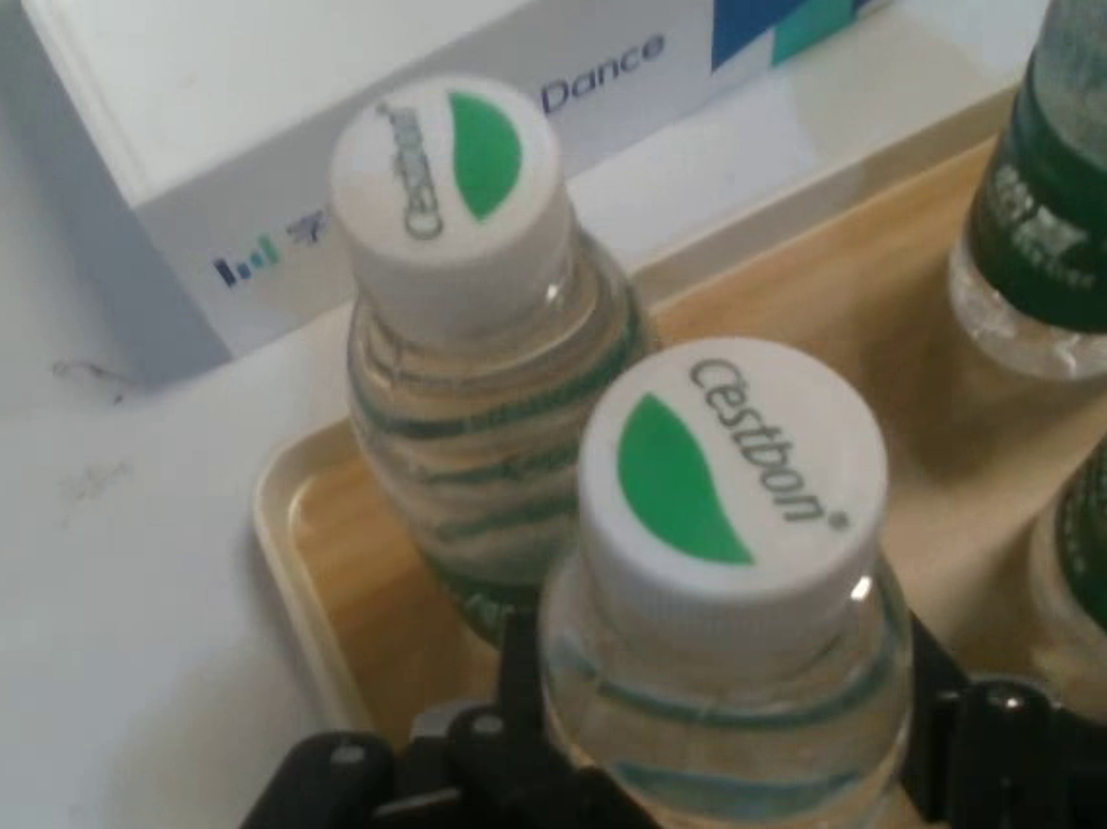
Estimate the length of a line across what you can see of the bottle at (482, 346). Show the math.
Real size ≈ 4.9 cm
Edges: (352, 412), (622, 277)
Apparent size = √((622 - 352)² + (412 - 277)²) = 302 px
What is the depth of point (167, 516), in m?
0.36
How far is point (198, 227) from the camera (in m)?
0.33
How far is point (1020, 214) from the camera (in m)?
0.28
